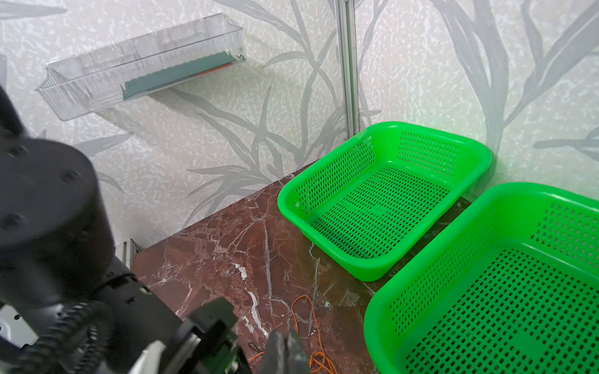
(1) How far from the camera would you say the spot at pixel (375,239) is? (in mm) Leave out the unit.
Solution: 523
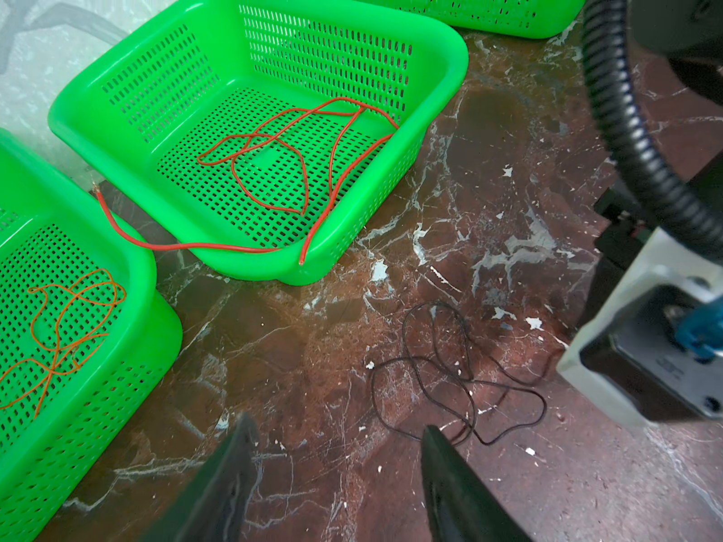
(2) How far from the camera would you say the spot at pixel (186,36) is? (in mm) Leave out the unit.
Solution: 365
